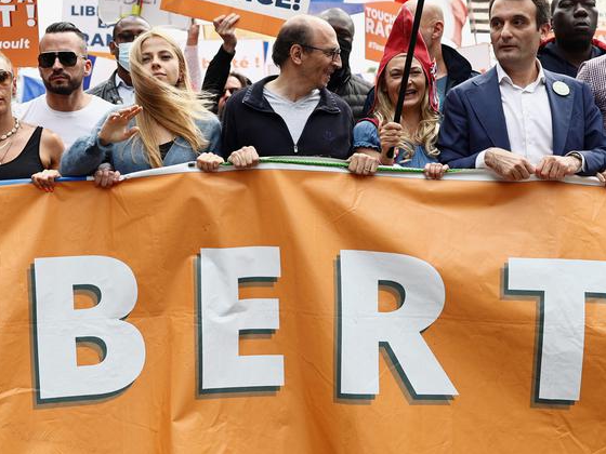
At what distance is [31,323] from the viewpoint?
4859 mm

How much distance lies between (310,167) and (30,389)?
157 cm

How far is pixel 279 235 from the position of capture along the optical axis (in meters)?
4.97

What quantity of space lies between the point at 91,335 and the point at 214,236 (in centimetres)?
70

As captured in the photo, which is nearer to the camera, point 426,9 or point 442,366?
point 442,366

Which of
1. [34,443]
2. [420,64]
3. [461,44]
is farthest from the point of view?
[461,44]

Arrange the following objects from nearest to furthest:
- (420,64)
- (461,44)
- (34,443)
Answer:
(34,443)
(420,64)
(461,44)

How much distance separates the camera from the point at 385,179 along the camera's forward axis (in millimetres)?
5033

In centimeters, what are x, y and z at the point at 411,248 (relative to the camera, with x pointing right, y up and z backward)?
(48, -9, -495)

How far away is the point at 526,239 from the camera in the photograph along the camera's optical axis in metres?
4.98

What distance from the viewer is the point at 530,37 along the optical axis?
16.9 ft

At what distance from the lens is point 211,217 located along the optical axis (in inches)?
195

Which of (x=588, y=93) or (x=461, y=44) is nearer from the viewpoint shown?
(x=588, y=93)

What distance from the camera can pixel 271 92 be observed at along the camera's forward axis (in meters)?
5.25

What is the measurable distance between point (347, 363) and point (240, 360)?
1.53 feet

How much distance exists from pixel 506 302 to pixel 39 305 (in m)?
2.04

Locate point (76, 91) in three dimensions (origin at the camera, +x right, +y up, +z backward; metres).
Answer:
(-1.23, 0.74, -6.06)

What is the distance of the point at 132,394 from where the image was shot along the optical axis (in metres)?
4.84

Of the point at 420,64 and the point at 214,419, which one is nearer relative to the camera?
the point at 214,419

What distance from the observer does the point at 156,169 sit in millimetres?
4980

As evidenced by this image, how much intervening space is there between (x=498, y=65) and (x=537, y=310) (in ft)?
3.77

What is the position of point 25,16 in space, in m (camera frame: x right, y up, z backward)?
(-2.10, 1.60, -8.41)

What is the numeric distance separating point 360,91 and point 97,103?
59.5 inches
